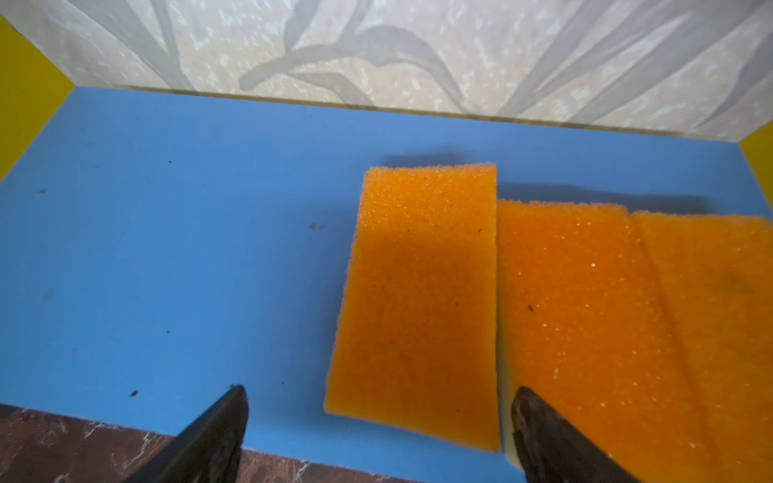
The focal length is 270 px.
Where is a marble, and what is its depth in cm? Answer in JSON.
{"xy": [653, 66], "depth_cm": 19.0}
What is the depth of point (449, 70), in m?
0.211
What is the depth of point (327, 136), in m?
0.193
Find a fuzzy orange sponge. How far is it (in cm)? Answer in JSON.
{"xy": [412, 376], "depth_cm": 11.3}
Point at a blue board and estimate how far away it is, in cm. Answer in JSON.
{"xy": [178, 207], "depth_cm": 17.4}
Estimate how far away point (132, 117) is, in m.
0.204
